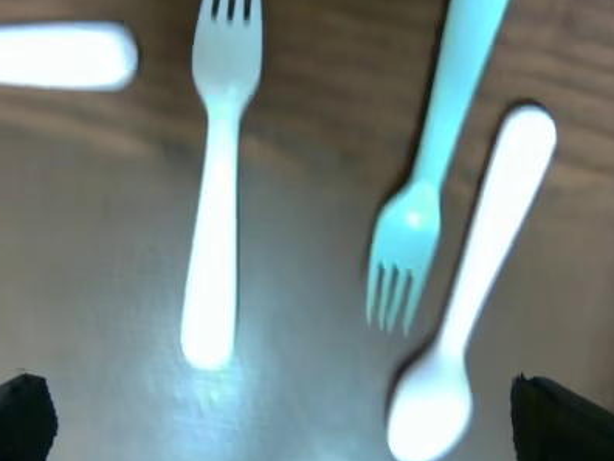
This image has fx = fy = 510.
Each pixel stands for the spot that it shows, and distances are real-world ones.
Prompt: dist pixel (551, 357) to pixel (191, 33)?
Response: 0.205 meters.

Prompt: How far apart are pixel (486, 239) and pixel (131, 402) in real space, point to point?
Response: 0.167 meters.

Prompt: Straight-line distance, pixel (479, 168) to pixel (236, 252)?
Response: 0.106 meters.

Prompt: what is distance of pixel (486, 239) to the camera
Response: 0.213 meters.

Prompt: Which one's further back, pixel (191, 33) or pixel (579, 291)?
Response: Pixel (579, 291).

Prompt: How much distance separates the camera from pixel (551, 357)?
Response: 0.227 meters.

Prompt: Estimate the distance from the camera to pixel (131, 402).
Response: 0.216 meters.

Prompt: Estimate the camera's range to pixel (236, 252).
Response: 0.207 meters.

